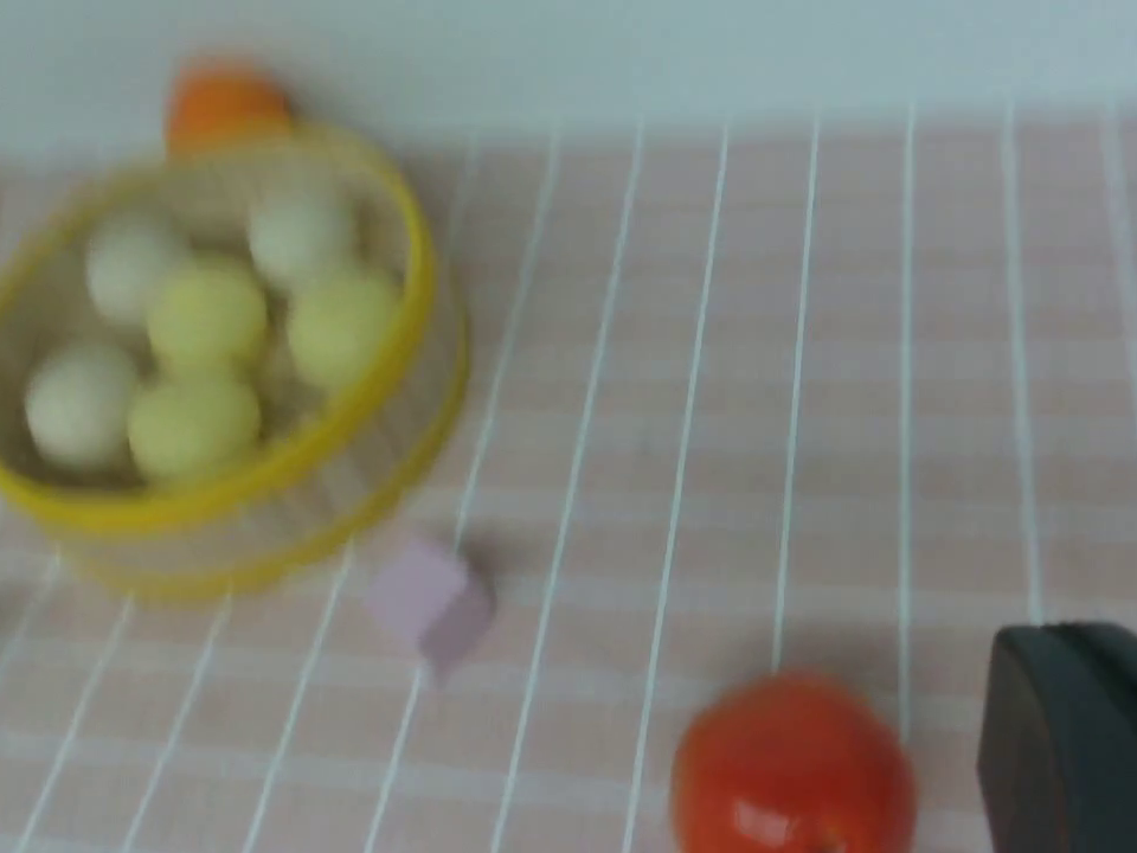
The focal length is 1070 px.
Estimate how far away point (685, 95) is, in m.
0.555
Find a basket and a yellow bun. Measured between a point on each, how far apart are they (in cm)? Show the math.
Basket: at (205, 540), depth ≈ 43.3 cm
Yellow bun: at (205, 324), depth ≈ 48.7 cm
Difference in the image plane ≈ 9.6 cm
Depth difference = 48.7 - 43.3 = 5.4 cm
Straight-line distance = √(difference in the image plane² + depth difference²) = √(9.6² + 5.4²) = 11.0 cm
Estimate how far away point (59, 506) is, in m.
0.421
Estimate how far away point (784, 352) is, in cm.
52.9
